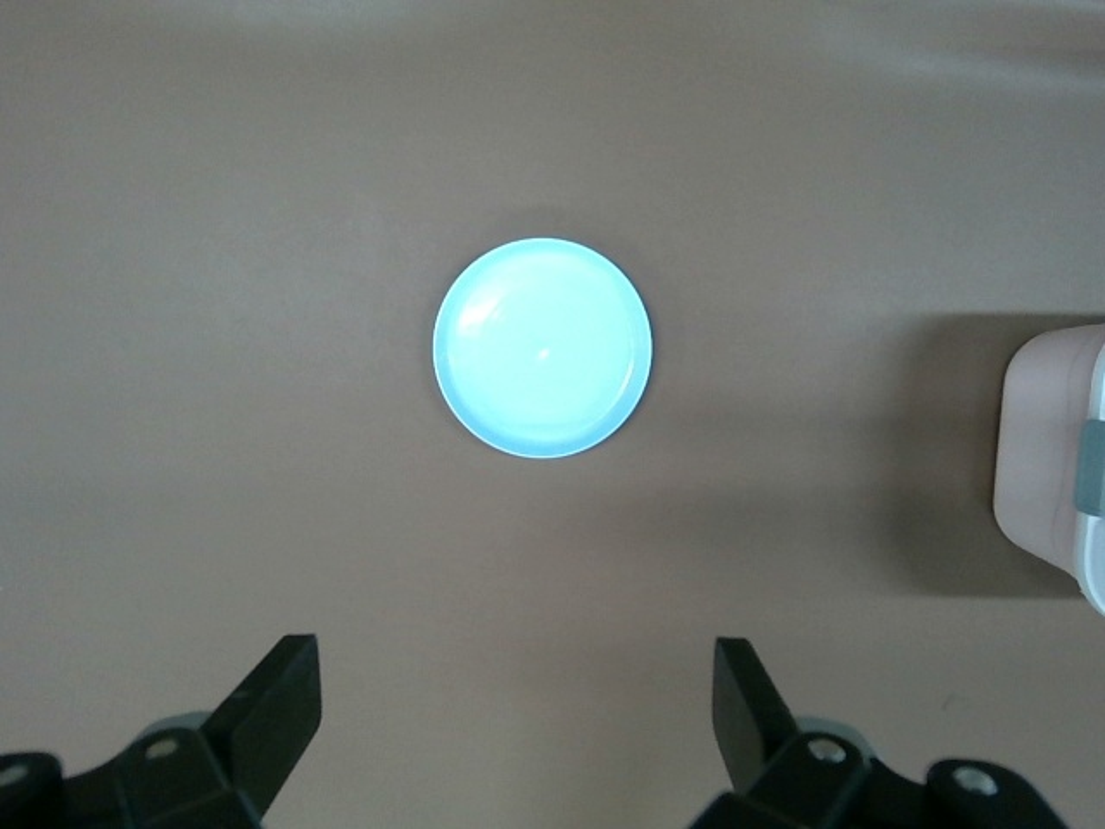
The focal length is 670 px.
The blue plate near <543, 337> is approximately 18.6 centimeters in width.
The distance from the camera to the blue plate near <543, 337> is 57.7 centimeters.
